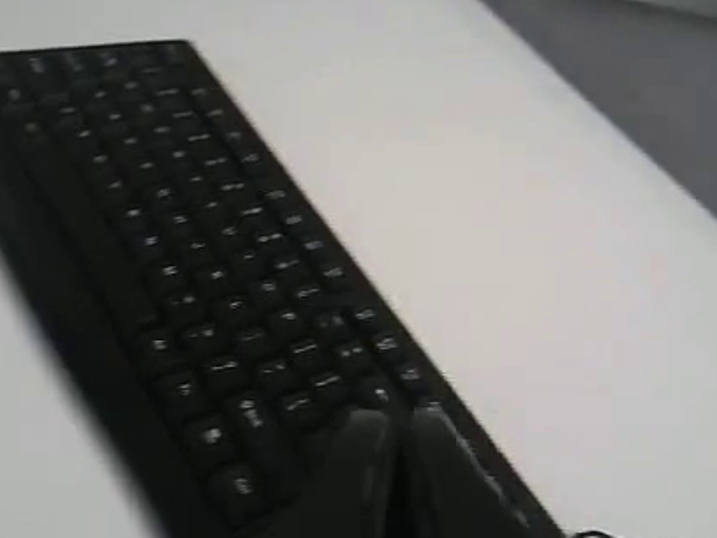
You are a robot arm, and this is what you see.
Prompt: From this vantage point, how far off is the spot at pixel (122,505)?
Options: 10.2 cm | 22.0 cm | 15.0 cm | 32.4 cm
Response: 32.4 cm

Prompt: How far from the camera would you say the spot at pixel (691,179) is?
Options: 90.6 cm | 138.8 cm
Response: 90.6 cm

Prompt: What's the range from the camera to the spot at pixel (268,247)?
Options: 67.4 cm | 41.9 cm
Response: 41.9 cm

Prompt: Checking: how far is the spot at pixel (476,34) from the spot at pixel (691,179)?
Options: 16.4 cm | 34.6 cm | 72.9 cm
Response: 34.6 cm

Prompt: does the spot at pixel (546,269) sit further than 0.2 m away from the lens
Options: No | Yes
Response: Yes

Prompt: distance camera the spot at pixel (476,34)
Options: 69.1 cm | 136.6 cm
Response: 69.1 cm

